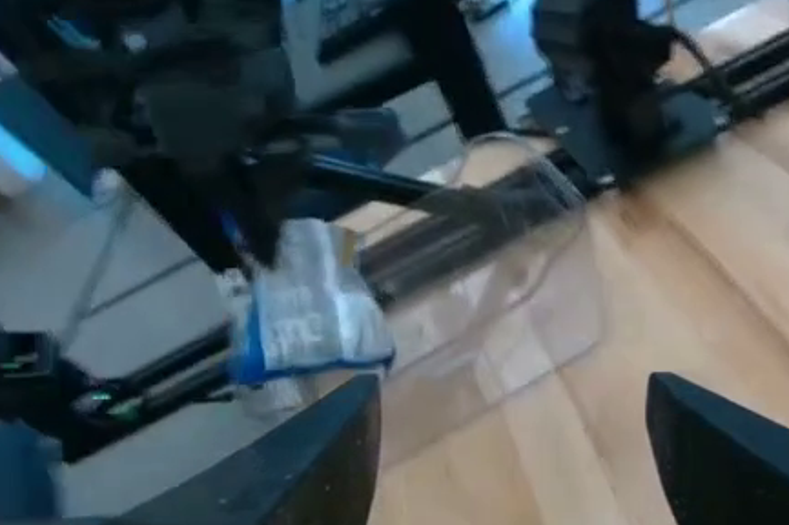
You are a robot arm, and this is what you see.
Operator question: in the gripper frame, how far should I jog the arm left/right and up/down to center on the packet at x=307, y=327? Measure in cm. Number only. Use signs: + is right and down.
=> [-11.7, 10.5]
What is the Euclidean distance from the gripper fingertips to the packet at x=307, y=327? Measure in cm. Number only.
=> 30.9
